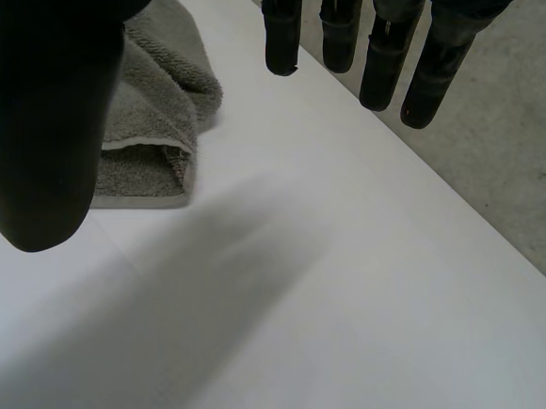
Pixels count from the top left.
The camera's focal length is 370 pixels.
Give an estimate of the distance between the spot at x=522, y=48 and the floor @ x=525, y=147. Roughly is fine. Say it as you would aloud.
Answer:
fourteen centimetres
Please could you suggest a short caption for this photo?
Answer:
Robot hand above a white surface
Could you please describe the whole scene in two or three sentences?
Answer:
A smooth white surface fills most of the view, with a folded grey towel at the upper left and a soft shadow falling across it. Black gripper fingers reach in from the top and left edges. A mottled grey surface is visible beyond the white edge at the right.
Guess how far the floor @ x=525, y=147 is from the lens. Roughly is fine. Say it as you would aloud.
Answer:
fifty-six centimetres
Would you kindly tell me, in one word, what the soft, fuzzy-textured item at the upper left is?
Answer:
Towel
